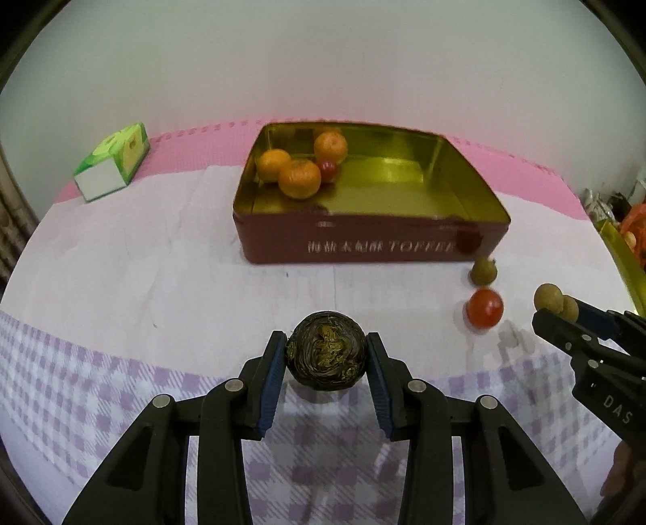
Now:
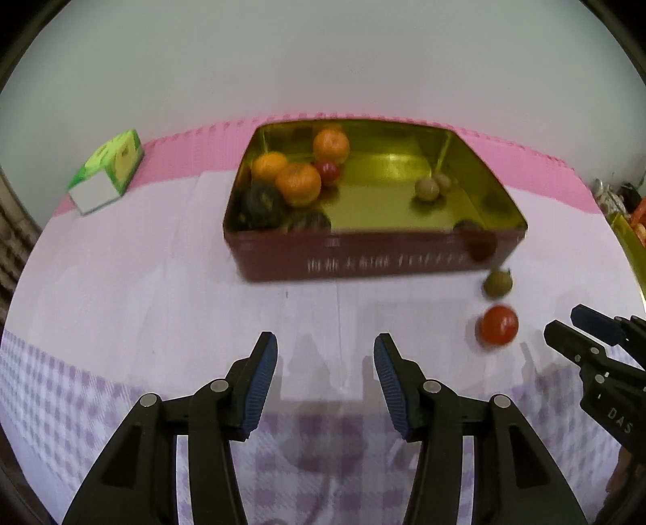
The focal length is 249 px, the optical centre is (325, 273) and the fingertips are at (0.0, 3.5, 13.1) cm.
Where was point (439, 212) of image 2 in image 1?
[429, 206]
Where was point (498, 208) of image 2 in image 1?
[483, 205]
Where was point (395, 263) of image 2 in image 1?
[387, 248]
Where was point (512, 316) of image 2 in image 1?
[497, 300]
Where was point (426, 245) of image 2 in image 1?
[416, 233]
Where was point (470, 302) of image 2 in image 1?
[457, 288]
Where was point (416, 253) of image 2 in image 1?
[406, 241]
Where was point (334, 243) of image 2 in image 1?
[333, 225]
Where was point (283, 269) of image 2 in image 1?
[284, 250]
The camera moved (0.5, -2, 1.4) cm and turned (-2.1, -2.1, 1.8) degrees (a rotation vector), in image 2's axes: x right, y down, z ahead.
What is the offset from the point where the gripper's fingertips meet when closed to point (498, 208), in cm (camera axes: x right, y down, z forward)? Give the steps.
Same point in image 1: (483, 205)
Lens distortion: noticeable, but triangulation still works here
Without the rotation = (483, 205) rotated by (2.1, 2.1, -1.8) degrees = (496, 188)
Shift in y = 188 - 208 = -20 px
Pixels from centre = 188 - 273 = -85 px
Depth = (focal length × move down - pixels from centre × move ahead) / shift = (249 × (-2) - (-85) × 1.4) / (-20) = (-498 - (-119)) / (-20) = -379 / (-20) = 18.9 cm
Right of the camera ≈ 16.4 cm
Down from the camera ≈ -6.1 cm
Offset = (right, down, depth) - fingertips = (16.4, -6.1, 18.9) - (0.0, 3.5, 13.1) = (16.4, -9.6, 5.8) cm
Between the fingers? no
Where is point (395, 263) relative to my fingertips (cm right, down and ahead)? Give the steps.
Same point in image 1: (387, 248)
Lens distortion: small
Without the rotation = (387, 248) rotated by (2.1, 2.1, -1.8) degrees = (396, 236)
Shift in y = 236 - 263 = -27 px
Pixels from centre = 236 - 273 = -37 px
Depth = (focal length × move down - pixels from centre × move ahead) / shift = (249 × (-2) - (-37) × 1.4) / (-27) = (-498 - (-51.8)) / (-27) = -446.2 / (-27) = 16.5 cm
Right of the camera ≈ 4.8 cm
Down from the camera ≈ -0.7 cm
Offset = (right, down, depth) - fingertips = (4.8, -0.7, 16.5) - (0.0, 3.5, 13.1) = (4.8, -4.2, 3.4) cm
Between the fingers? no
